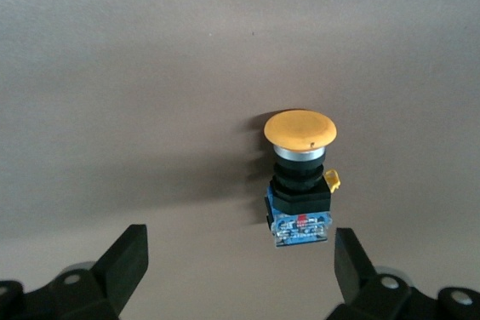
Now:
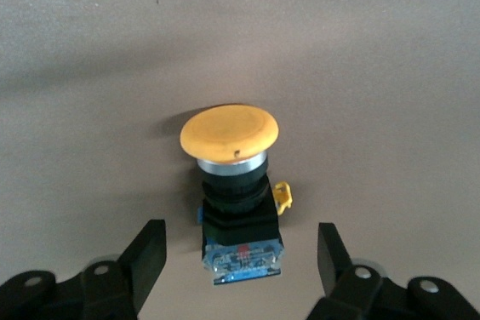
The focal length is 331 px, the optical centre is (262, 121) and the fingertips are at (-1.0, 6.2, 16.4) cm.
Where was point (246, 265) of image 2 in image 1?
[302, 231]
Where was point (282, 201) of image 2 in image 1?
[333, 183]
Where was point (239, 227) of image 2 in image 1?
[301, 201]
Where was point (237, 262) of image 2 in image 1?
[296, 228]
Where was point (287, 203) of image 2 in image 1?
[336, 185]
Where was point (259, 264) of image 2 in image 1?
[312, 231]
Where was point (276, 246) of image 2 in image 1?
[326, 217]
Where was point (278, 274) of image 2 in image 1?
[325, 240]
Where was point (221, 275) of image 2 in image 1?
[283, 239]
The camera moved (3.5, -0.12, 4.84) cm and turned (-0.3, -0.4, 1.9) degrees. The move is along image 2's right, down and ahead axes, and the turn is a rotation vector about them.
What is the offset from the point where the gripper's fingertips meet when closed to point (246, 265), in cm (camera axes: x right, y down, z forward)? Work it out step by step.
In image 1: (302, 231)
Lens distortion: small
Corrected for the turn = (302, 231) rotated by (0.3, 0.4, -1.9) degrees = (308, 228)
Disparity in x = 308 - 246 = 62 px
Pixels from centre = 308 - 262 = 46 px
Depth = (focal length * move right - pixels from centre * move ahead) / disparity = (331 * 3.5 - 46 * 4.84) / 62 = (1158.5 - 222.64) / 62 = 935.86 / 62 = 15.1 cm
Right of the camera = (x - centre x) * depth / focal length = (246 - 262) * 15.1 / 331 = -0.7 cm
Down from the camera = (y - centre y) * depth / focal length = (265 - 121) * 15.1 / 331 = 6.6 cm
Offset = (right, down, depth) - fingertips = (-0.7, 6.6, 15.1) - (-1.0, 6.2, 16.4) = (0.3, 0.4, -1.3) cm
Would closing now pinch that exact spot? yes
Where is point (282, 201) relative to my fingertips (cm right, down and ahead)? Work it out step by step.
In image 1: (333, 183)
Lens distortion: small
Corrected for the turn = (333, 183) rotated by (0.3, 0.4, -1.9) degrees = (337, 179)
Disparity in x = 337 - 282 = 55 px
Pixels from centre = 337 - 262 = 75 px
Depth = (focal length * move right - pixels from centre * move ahead) / disparity = (331 * 3.5 - 75 * 4.84) / 55 = (1158.5 - 363) / 55 = 795.5 / 55 = 14.5 cm
Right of the camera = (x - centre x) * depth / focal length = (282 - 262) * 14.5 / 331 = 0.9 cm
Down from the camera = (y - centre y) * depth / focal length = (201 - 121) * 14.5 / 331 = 3.5 cm
Offset = (right, down, depth) - fingertips = (0.9, 3.5, 14.5) - (-1.0, 6.2, 16.4) = (1.9, -2.7, -1.9) cm
Would closing now pinch that exact spot? no
